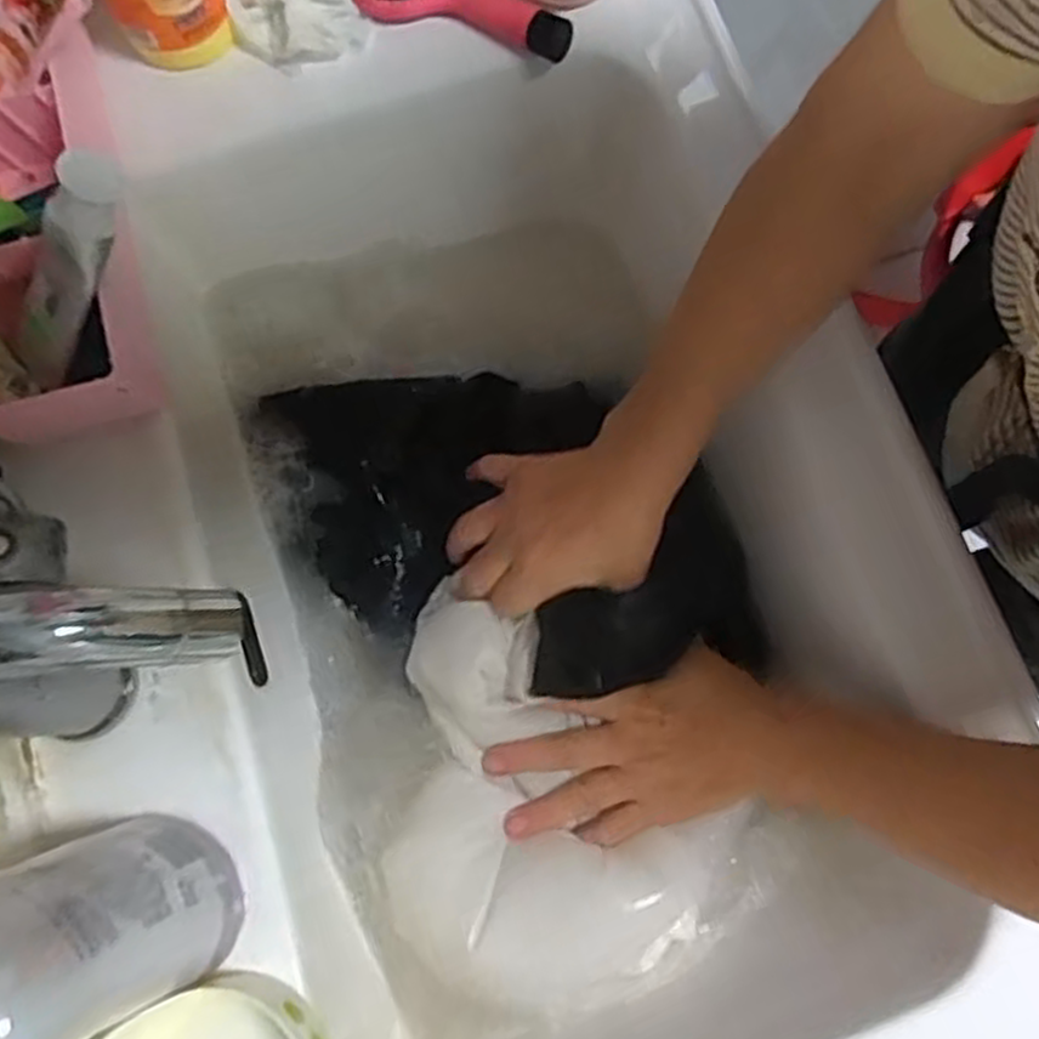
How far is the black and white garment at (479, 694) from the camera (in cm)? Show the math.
Opposite edges: (439, 378), (623, 1001)
Physical size ≈ 37.7 cm
Size in pixels = √((623 - 439)² + (1001 - 378)²) = 650 px
Focal length ≈ 870 px
Distance from the camera = focal length × physical size / size in pixels = 870 × 37.7 / 650 = 50.5 cm
